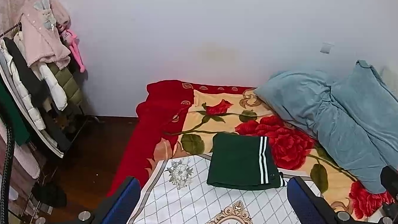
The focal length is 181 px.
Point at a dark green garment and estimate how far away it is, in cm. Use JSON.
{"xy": [242, 162], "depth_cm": 86.6}
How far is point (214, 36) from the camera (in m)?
1.159
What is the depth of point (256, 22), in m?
1.058
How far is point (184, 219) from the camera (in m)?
0.702
